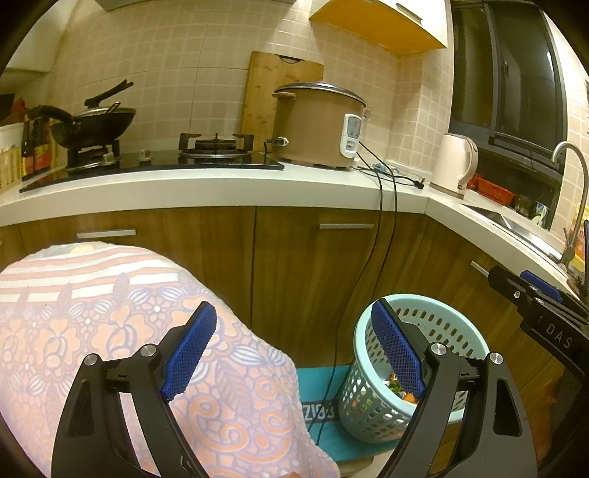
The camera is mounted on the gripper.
Operator: What distance is there between pixel <299, 158> and pixel <313, 109>?
1. 2 inches
2. 3 inches
3. 6 inches
4. 10 inches
Robot: 3.
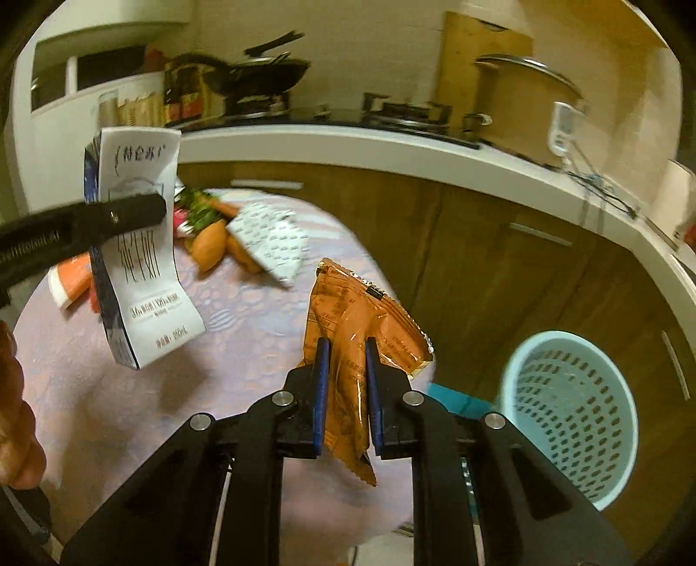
Operator: What distance is there between pixel <549, 334> and pixel <429, 133>?
1. 7 inches
2. 3 inches
3. 33 inches
4. 15 inches
Robot: 4.
